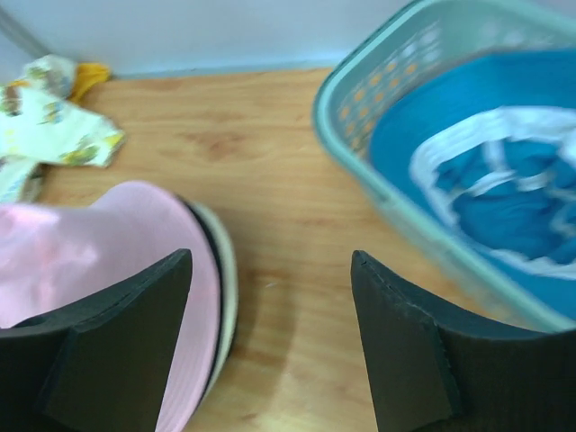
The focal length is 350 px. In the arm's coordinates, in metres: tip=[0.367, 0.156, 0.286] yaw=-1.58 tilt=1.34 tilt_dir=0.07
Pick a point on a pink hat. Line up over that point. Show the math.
Pink hat: at (63, 256)
Where the gripper would land: (361, 337)
Offset right in the picture ≈ -0.172 m
Offset up in the picture ≈ 0.033 m
Picture right, in the arm's axes = (cos(yaw), sin(yaw)) = (cos(-1.58), sin(-1.58)) = (-0.009, -1.000)
Picture up, in the arm's axes = (-sin(yaw), cos(yaw)) = (1.000, -0.009)
Move = offset right × picture right + offset up × picture up = -0.172 × (-0.009, -1.000) + 0.033 × (1.000, -0.009) = (0.035, 0.172) m
Goal = tip + move = (0.367, 0.156) + (0.035, 0.172) = (0.402, 0.328) m
Distance to move = √(0.035² + 0.172²) = 0.176 m
Lined up before moving (within 0.02 m)? 0.176 ≥ 0.02, so no
